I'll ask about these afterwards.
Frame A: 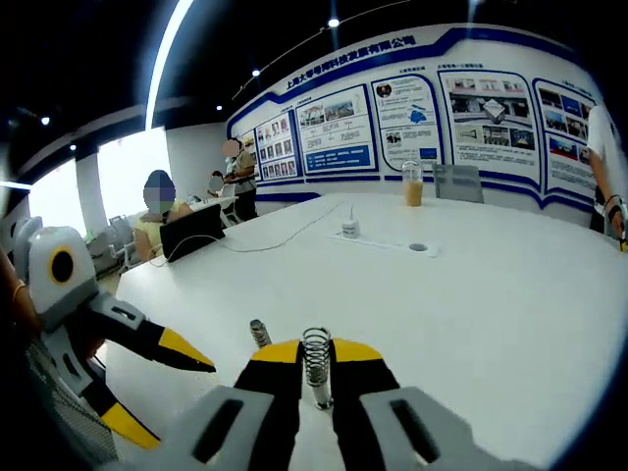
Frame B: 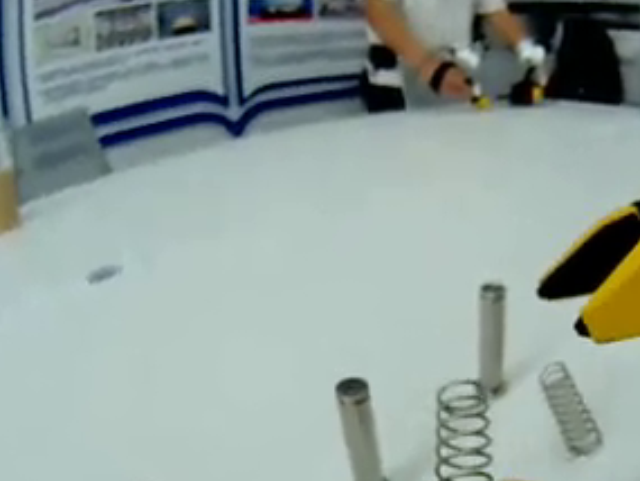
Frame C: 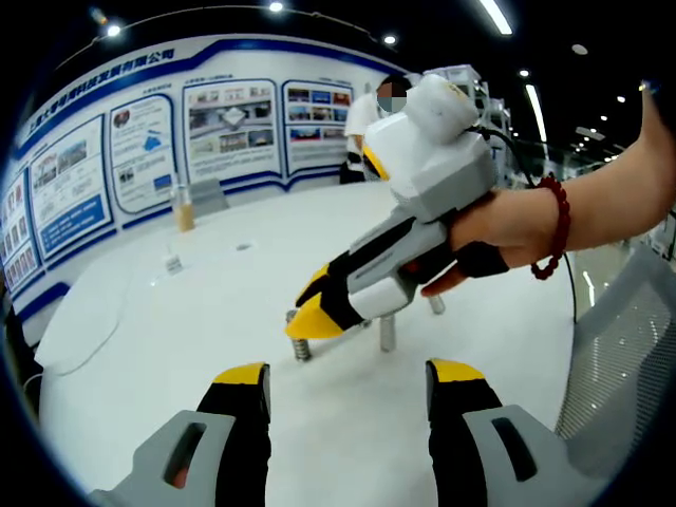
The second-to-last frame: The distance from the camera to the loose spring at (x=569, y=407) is 0.2 m.
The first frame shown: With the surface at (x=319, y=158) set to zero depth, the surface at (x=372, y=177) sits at -0.4 m.
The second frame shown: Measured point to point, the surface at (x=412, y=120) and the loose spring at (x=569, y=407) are 1.1 m apart.
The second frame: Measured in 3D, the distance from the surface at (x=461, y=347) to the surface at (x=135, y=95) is 2.1 m.
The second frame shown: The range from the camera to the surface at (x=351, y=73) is 2.6 m.
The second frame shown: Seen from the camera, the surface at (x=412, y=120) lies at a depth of 1.2 m.
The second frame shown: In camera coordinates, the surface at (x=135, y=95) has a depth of 2.0 m.
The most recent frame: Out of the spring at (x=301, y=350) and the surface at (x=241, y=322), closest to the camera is the spring at (x=301, y=350).
